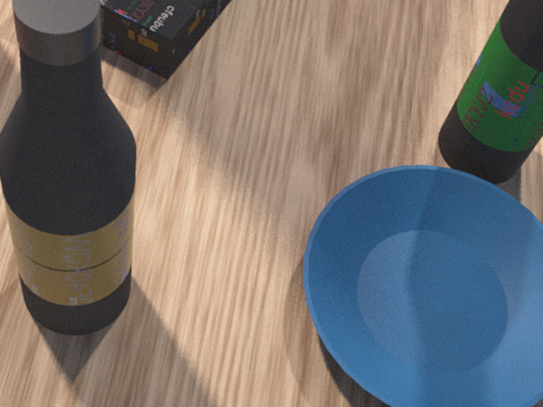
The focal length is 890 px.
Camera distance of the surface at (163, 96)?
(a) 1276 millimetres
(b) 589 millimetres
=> (b) 589 millimetres
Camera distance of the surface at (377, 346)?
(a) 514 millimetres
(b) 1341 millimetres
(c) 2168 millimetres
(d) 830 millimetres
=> (a) 514 millimetres
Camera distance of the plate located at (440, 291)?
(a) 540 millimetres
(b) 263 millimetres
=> (a) 540 millimetres
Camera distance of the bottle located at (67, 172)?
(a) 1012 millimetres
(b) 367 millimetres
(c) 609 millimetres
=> (b) 367 millimetres
